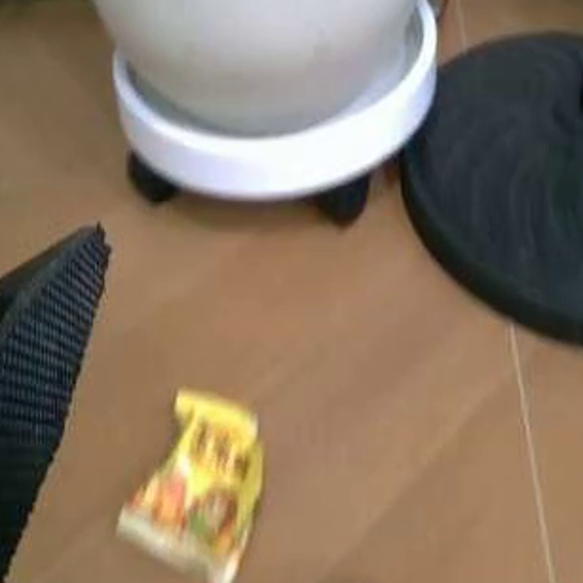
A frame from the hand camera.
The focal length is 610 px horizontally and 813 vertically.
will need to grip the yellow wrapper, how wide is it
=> 0.088 metres.
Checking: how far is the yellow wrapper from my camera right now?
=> 0.500 metres.
